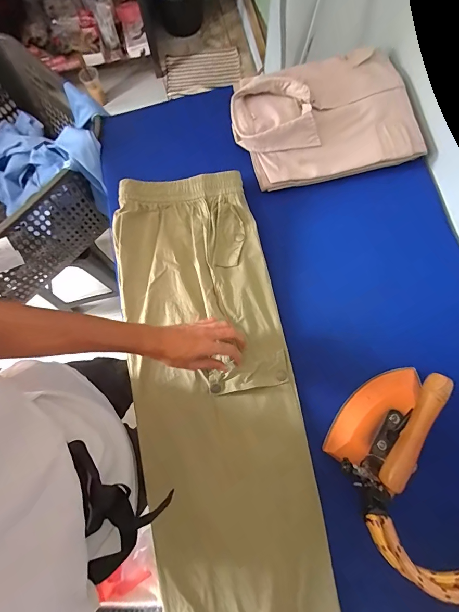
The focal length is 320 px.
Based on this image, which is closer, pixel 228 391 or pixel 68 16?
pixel 228 391

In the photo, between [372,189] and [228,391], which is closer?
[228,391]

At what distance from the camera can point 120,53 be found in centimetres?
159.5

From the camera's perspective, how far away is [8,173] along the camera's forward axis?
81.4 centimetres

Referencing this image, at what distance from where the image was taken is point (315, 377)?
0.71 metres

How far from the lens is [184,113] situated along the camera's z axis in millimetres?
678

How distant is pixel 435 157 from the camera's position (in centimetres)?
63.6

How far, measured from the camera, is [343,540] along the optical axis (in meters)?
0.70

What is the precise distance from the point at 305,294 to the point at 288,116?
37.0 centimetres

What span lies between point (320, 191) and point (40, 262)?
717mm

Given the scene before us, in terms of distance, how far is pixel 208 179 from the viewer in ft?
2.05

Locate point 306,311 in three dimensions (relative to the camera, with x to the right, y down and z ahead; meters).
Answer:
(0.172, 0.013, 0.720)

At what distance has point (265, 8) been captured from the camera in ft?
5.26

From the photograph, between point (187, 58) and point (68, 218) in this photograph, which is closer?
point (68, 218)

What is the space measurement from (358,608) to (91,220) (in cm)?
108.2

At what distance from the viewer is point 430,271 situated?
659mm

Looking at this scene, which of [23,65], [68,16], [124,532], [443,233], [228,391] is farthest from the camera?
[68,16]

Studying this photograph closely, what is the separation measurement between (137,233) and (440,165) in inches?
24.03

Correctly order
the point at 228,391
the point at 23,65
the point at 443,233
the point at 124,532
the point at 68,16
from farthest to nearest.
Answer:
the point at 68,16
the point at 23,65
the point at 443,233
the point at 228,391
the point at 124,532

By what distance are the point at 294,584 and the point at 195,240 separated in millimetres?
578

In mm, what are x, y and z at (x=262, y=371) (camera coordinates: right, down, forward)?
(56, 112, 551)

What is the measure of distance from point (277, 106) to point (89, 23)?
57.94 inches

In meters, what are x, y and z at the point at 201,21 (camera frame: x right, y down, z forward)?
(-0.146, -1.468, 1.654)
